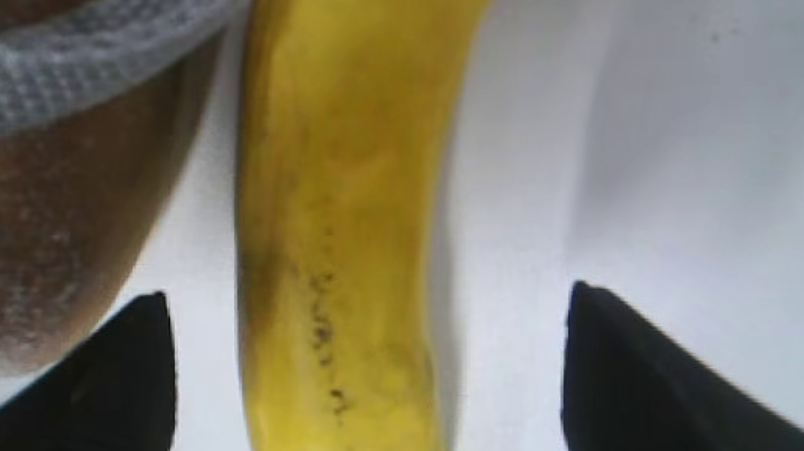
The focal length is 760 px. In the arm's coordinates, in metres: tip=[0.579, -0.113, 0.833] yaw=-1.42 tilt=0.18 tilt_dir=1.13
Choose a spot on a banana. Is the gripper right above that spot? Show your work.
Banana: at (341, 228)
Spot straight below the gripper: (368, 333)
Error right in the picture ~ -0.004 m
Error up in the picture ~ 0.018 m
Picture right, in the arm's axes = (cos(yaw), sin(yaw)) = (cos(-1.42), sin(-1.42)) = (0.150, -0.989)
Picture up, in the arm's axes = (-sin(yaw), cos(yaw)) = (0.989, 0.150)
Move = error right * picture right + error up * picture up = -0.004 * (0.150, -0.989) + 0.018 * (0.989, 0.150) = (0.017, 0.007) m
Goal = tip + move = (0.579, -0.113) + (0.017, 0.007) = (0.596, -0.106) m
Length of the move = sqrt(0.017**2 + 0.007**2) = 0.018 m
Lined up (within 0.02 m)? 0.018 < 0.02, so yes
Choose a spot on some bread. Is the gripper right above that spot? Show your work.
Bread: at (13, 181)
Spot straight below the gripper: (368, 333)
Error right in the picture ~ -0.042 m
Error up in the picture ~ 0.032 m
Picture right, in the arm's axes = (cos(yaw), sin(yaw)) = (cos(-1.42), sin(-1.42)) = (0.150, -0.989)
Picture up, in the arm's axes = (-sin(yaw), cos(yaw)) = (0.989, 0.150)
Move = error right * picture right + error up * picture up = -0.042 * (0.150, -0.989) + 0.032 * (0.989, 0.150) = (0.025, 0.046) m
Goal = tip + move = (0.579, -0.113) + (0.025, 0.046) = (0.604, -0.067) m
Length of the move = sqrt(0.025**2 + 0.046**2) = 0.052 m
Lined up (within 0.02 m)? 0.052 >= 0.02, so no
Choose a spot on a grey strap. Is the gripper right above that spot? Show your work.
Grey strap: at (91, 47)
Spot straight below the gripper: (368, 333)
Error right in the picture ~ -0.024 m
Error up in the picture ~ 0.051 m
Picture right, in the arm's axes = (cos(yaw), sin(yaw)) = (cos(-1.42), sin(-1.42)) = (0.150, -0.989)
Picture up, in the arm's axes = (-sin(yaw), cos(yaw)) = (0.989, 0.150)
Move = error right * picture right + error up * picture up = -0.024 * (0.150, -0.989) + 0.051 * (0.989, 0.150) = (0.047, 0.031) m
Goal = tip + move = (0.579, -0.113) + (0.047, 0.031) = (0.626, -0.082) m
Length of the move = sqrt(0.047**2 + 0.031**2) = 0.056 m
Lined up (within 0.02 m)? 0.056 >= 0.02, so no
